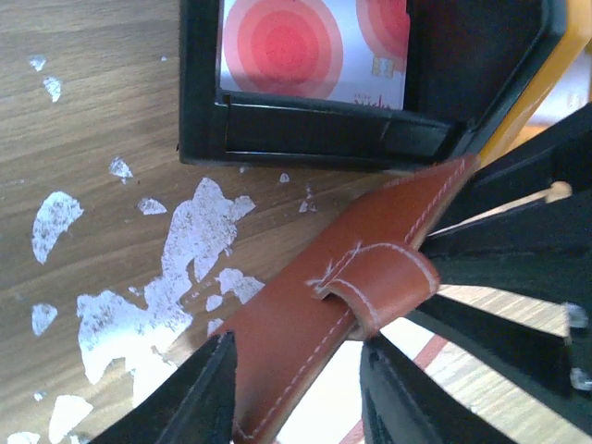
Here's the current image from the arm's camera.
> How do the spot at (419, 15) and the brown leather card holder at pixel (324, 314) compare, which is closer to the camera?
the brown leather card holder at pixel (324, 314)
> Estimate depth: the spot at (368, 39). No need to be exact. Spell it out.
seventeen centimetres
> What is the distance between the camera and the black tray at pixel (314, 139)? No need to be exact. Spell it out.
thirteen centimetres
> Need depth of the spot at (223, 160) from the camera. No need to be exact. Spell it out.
thirteen centimetres
